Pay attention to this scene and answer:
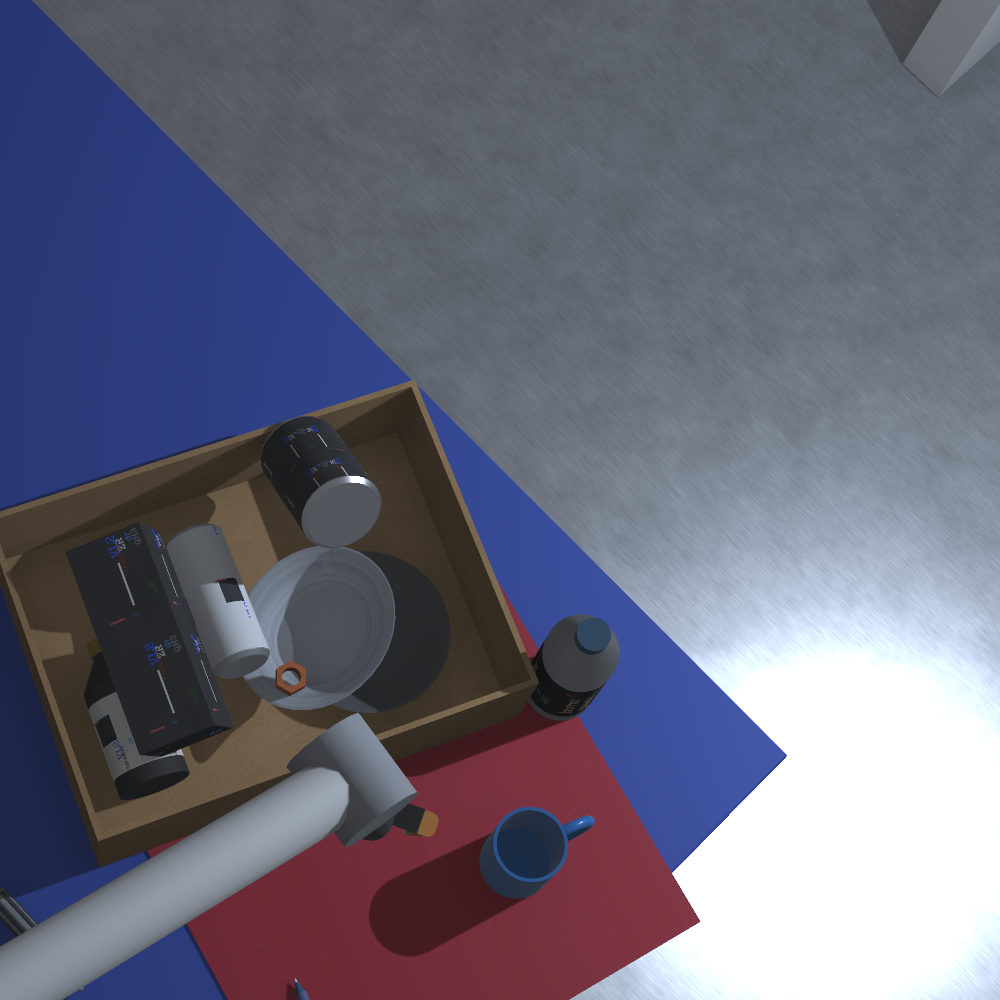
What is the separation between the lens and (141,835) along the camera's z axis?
2017 millimetres

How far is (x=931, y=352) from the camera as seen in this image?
10.500ft

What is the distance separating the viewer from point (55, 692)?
212.2 centimetres

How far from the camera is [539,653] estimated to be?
6.932 feet

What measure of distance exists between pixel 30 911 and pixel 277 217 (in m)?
1.29

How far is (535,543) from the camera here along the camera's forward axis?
88.26 inches

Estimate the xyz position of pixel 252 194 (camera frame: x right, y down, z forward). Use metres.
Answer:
(-0.325, -0.402, 3.127)

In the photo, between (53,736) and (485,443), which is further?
(485,443)

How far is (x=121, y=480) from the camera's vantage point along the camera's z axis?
2.08m

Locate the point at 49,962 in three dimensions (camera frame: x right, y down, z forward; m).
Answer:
(-0.268, 0.275, 1.414)

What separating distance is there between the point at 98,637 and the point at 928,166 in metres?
1.70

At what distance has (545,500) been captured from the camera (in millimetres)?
3047

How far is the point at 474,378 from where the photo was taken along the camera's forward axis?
10.132ft

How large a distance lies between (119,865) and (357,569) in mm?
333

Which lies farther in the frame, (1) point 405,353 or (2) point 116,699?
(1) point 405,353

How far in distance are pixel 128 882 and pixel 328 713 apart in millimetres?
690

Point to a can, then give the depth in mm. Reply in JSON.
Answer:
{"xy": [218, 601], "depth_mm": 2087}

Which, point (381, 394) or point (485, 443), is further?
point (485, 443)
